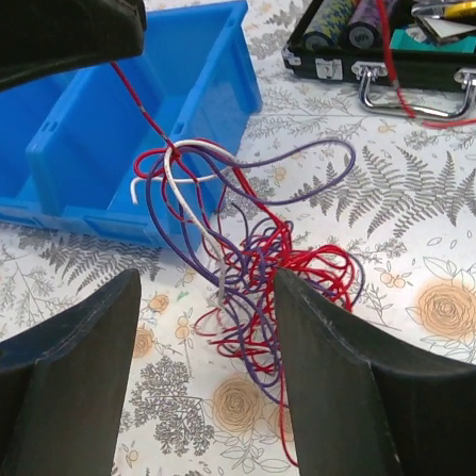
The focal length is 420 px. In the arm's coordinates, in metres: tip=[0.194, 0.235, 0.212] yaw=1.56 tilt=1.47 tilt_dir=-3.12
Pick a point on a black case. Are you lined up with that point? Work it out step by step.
Black case: at (424, 70)
Spot straight below the gripper: (298, 395)
Error right in the picture ≈ 0.157 m
Error up in the picture ≈ 0.277 m
Picture right, in the arm's axes = (cos(yaw), sin(yaw)) = (cos(1.56), sin(1.56)) = (0.011, 1.000)
Picture up, in the arm's axes = (-sin(yaw), cos(yaw)) = (-1.000, 0.011)
Move = error right × picture right + error up × picture up = 0.157 × (0.011, 1.000) + 0.277 × (-1.000, 0.011) = (-0.275, 0.160) m
Goal = tip + move = (0.194, 0.235) + (-0.275, 0.160) = (-0.081, 0.395) m
Distance to move = √((-0.275)² + 0.160²) = 0.318 m
Lined up (within 0.02 m)? 0.318 ≥ 0.02, so no
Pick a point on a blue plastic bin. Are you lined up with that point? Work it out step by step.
Blue plastic bin: at (40, 153)
Spot straight below the gripper: (298, 395)
Error right in the picture ≈ -0.193 m
Error up in the picture ≈ 0.199 m
Picture right, in the arm's axes = (cos(yaw), sin(yaw)) = (cos(1.56), sin(1.56)) = (0.011, 1.000)
Picture up, in the arm's axes = (-sin(yaw), cos(yaw)) = (-1.000, 0.011)
Move = error right × picture right + error up × picture up = -0.193 × (0.011, 1.000) + 0.199 × (-1.000, 0.011) = (-0.201, -0.191) m
Goal = tip + move = (0.194, 0.235) + (-0.201, -0.191) = (-0.007, 0.044) m
Distance to move = √((-0.201)² + (-0.191)²) = 0.277 m
Lined up (within 0.02 m)? 0.277 ≥ 0.02, so no
